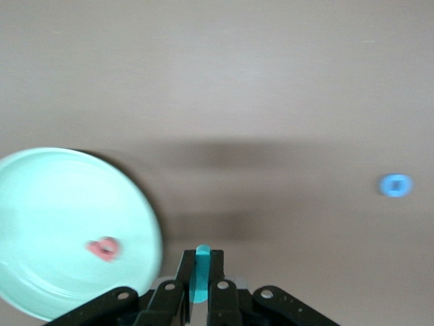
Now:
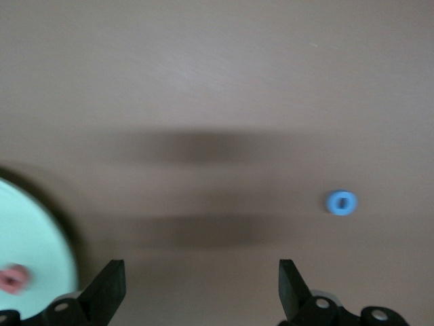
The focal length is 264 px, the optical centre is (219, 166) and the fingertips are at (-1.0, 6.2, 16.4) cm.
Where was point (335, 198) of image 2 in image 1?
[388, 181]
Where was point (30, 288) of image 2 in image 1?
[121, 258]
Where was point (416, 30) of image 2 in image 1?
out of view
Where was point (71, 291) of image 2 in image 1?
[156, 262]
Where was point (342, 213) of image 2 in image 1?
[396, 195]
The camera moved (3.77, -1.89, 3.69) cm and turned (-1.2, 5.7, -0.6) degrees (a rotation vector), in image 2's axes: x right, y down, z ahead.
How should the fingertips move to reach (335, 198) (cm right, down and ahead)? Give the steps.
Same point in image 1: (388, 181)
Lens distortion: small
Corrected for the turn = (388, 181) rotated by (1.2, -5.7, 0.6) degrees = (353, 176)
Shift in y = 176 - 198 = -22 px
Pixels from centre = 176 - 166 = 10 px
Depth = (focal length · move down - pixels from centre · move ahead) / shift = (264 · (-1.89) - 10 · 3.69) / (-22) = (-498.96 - 36.9) / (-22) = -535.86 / (-22) = 24.4 cm
Right of the camera = (x - centre x) · depth / focal length = (335 - 219) · 24.4 / 264 = 10.7 cm
Down from the camera = (y - centre y) · depth / focal length = (198 - 166) · 24.4 / 264 = 3.0 cm
From the fingertips = (right, down, depth) - fingertips = (10.7, 3.0, 24.4) - (-1.0, 6.2, 16.4) = (11.7, -3.2, 8.0) cm
Would the fingertips close on that exact spot? no
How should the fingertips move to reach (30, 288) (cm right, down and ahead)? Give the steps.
Same point in image 1: (121, 258)
Lens distortion: small
Corrected for the turn = (121, 258) rotated by (1.2, -5.7, 0.6) degrees = (90, 254)
Shift in x = 90 - 30 = 60 px
Pixels from centre = 90 - 219 = -129 px
Depth = (focal length · move right - pixels from centre · move ahead) / shift = (264 · 3.77 - (-129) · 3.69) / 60 = (995.28 - (-476.01)) / 60 = 1471.29 / 60 = 24.5 cm
Right of the camera ≈ -17.7 cm
Down from the camera ≈ 11.5 cm
From the fingertips = (right, down, depth) - fingertips = (-17.7, 11.5, 24.5) - (-1.0, 6.2, 16.4) = (-16.7, 5.3, 8.1) cm
Would the fingertips close on that exact spot? no
